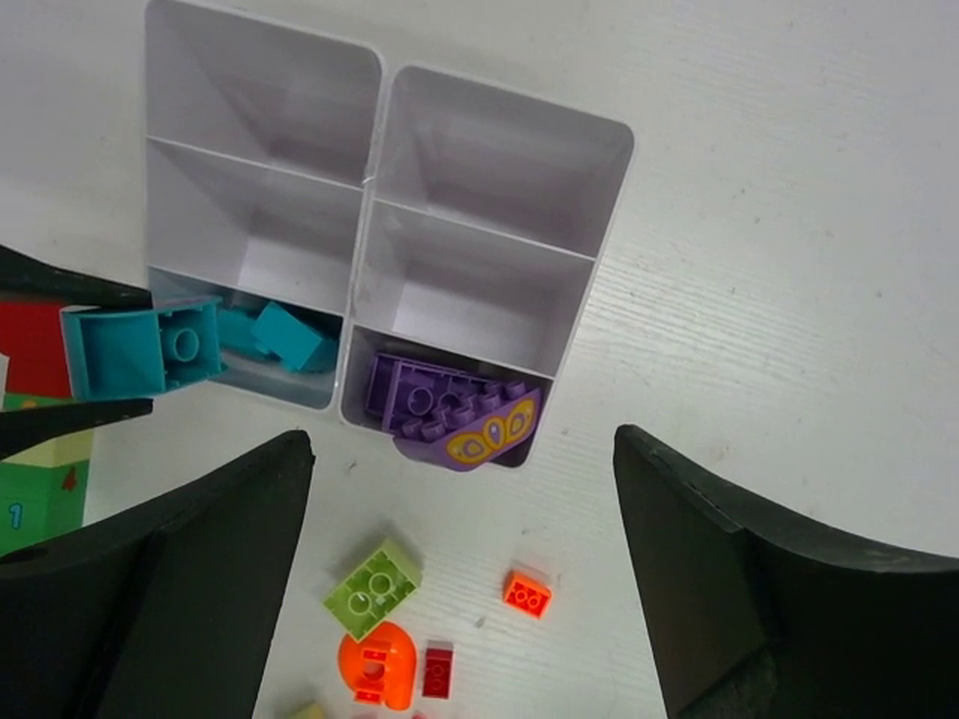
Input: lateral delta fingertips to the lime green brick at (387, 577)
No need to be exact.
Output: 5 cm to the left
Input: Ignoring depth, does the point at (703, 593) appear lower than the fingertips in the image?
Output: yes
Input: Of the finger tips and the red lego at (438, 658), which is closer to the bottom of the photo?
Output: the red lego at (438, 658)
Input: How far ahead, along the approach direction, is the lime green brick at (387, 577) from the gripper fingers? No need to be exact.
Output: about 4 cm
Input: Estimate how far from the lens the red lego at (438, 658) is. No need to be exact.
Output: about 34 cm
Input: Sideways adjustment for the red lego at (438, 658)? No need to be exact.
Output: 2 cm to the left
